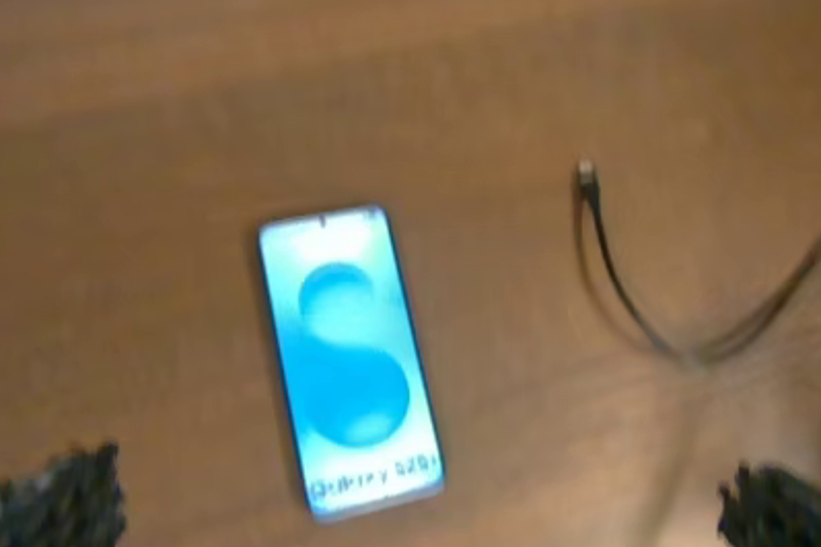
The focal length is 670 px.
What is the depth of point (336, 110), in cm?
41.1
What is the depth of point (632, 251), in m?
0.426
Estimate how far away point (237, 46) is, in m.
0.409
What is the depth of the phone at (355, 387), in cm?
36.5
